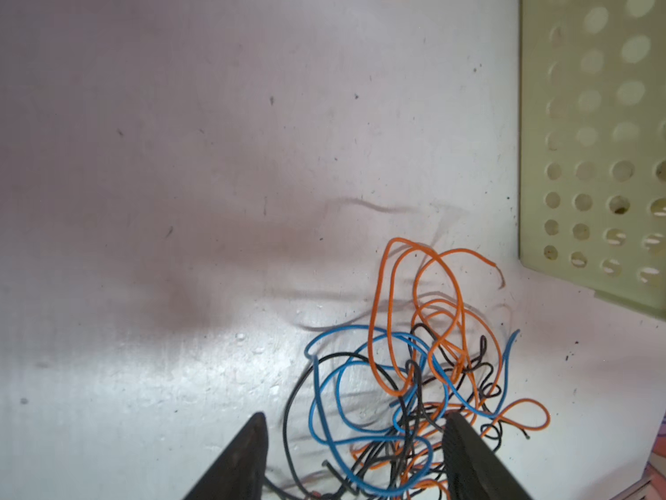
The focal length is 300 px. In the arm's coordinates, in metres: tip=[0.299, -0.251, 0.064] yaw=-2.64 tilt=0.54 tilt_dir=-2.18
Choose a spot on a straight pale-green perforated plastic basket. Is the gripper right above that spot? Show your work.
Straight pale-green perforated plastic basket: at (650, 80)
Spot straight below the gripper: (297, 351)
Error right in the picture ≈ 0.126 m
Error up in the picture ≈ 0.110 m
Picture right, in the arm's axes = (cos(yaw), sin(yaw)) = (cos(-2.64), sin(-2.64)) = (-0.877, -0.481)
Picture up, in the arm's axes = (-sin(yaw), cos(yaw)) = (0.481, -0.877)
Move = error right × picture right + error up × picture up = 0.126 × (-0.877, -0.481) + 0.110 × (0.481, -0.877) = (-0.058, -0.157) m
Target = tip + move = (0.299, -0.251) + (-0.058, -0.157) = (0.241, -0.408) m
Length of the move = √((-0.058)² + (-0.157)²) = 0.167 m
Lined up (within 0.02 m)? 0.167 ≥ 0.02, so no
